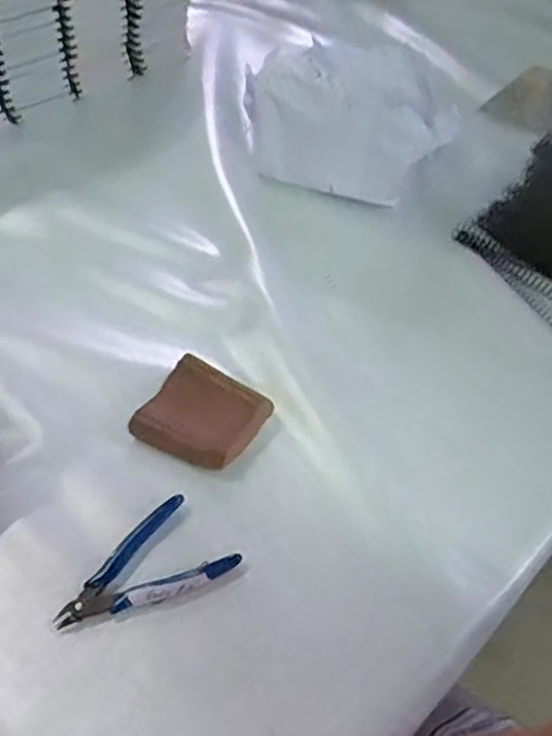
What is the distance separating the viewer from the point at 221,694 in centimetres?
43.8

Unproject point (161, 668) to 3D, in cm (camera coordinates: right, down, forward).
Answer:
(-7.3, 19.2, 44.3)

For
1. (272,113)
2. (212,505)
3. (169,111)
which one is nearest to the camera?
(212,505)

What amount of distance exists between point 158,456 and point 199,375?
77 mm

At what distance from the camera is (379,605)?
0.475 metres

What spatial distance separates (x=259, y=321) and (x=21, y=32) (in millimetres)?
495

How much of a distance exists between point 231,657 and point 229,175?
0.558 m

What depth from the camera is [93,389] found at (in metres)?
0.608

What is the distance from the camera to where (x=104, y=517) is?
20.30 inches

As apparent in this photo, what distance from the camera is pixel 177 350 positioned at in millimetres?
624

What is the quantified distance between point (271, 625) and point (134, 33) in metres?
0.814

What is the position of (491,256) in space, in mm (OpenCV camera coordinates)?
(222, -114, 736)

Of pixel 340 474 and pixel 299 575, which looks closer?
pixel 299 575

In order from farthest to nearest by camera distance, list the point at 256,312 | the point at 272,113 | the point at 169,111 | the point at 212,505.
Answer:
the point at 169,111, the point at 272,113, the point at 256,312, the point at 212,505

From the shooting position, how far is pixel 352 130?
28.95 inches

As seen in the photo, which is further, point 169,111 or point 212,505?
point 169,111

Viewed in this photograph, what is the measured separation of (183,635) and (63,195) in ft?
1.715

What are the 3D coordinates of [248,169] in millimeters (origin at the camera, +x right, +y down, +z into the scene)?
(-32, -229, 820)

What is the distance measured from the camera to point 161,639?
45.4 cm

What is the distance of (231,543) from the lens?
1.653 ft

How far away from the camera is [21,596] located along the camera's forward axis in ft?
1.544

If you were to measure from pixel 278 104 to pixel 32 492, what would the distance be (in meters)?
0.480

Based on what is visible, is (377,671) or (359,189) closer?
(377,671)
